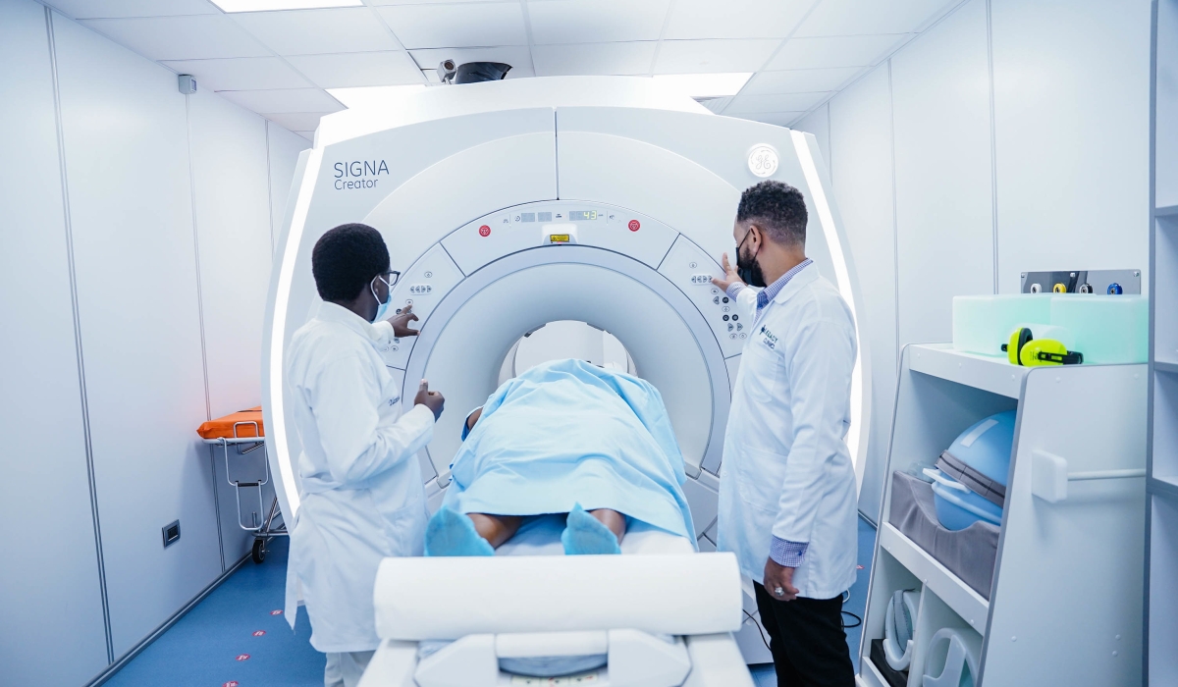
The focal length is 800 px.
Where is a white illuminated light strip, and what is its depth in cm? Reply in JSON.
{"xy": [281, 329], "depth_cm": 268.9}
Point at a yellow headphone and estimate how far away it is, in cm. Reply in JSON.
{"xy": [1038, 350], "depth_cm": 198.1}
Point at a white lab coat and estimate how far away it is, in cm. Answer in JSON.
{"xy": [349, 475], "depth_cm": 198.6}
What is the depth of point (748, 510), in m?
2.223
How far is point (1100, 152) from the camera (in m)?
2.535
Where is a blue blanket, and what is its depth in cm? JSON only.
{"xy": [572, 449], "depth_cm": 219.8}
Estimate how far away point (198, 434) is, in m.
3.857
